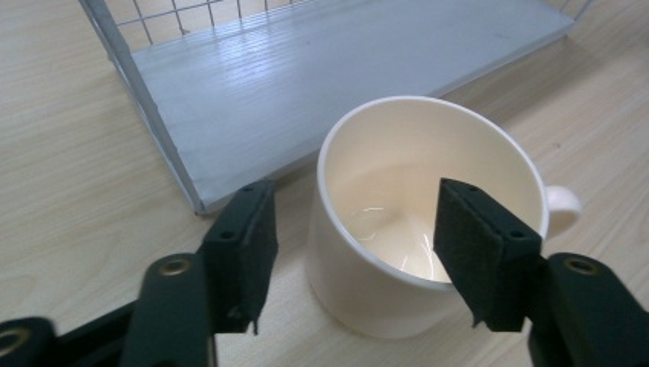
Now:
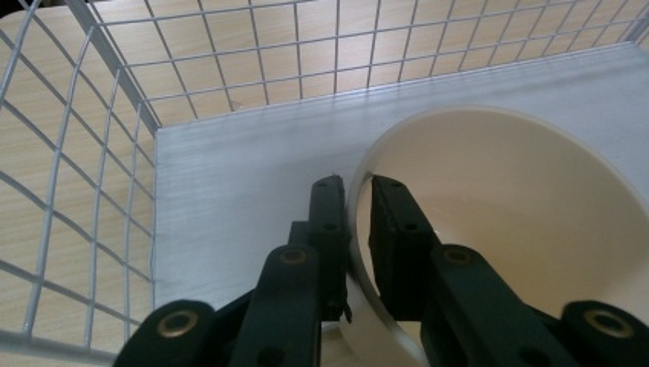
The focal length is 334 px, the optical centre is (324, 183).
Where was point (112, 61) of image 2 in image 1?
out of view
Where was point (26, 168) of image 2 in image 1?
out of view
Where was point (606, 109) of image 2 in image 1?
out of view
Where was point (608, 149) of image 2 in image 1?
[466, 19]
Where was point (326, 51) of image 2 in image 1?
out of view
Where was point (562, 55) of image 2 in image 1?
out of view
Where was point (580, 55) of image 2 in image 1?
out of view
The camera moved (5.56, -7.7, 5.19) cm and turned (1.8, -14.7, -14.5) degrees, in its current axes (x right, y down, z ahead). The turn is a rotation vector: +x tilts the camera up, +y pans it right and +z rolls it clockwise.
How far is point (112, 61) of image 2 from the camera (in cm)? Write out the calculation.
In image 1: out of view, so can't triangulate
Depth by eye ≈ 18.4 cm
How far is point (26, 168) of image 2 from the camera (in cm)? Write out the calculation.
In image 1: out of view, so can't triangulate
Depth by eye ≈ 22.5 cm
